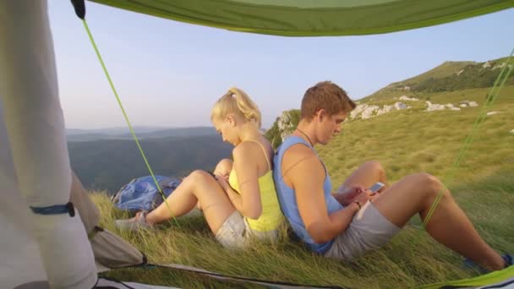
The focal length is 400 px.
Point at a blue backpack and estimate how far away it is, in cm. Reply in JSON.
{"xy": [144, 193], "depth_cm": 263.1}
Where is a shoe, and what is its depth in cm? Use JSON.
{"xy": [134, 223], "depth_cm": 215.3}
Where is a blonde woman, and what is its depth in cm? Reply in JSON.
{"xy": [233, 191], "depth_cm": 193.4}
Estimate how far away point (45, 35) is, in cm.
117.4
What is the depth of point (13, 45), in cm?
113.7
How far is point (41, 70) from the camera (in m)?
1.16
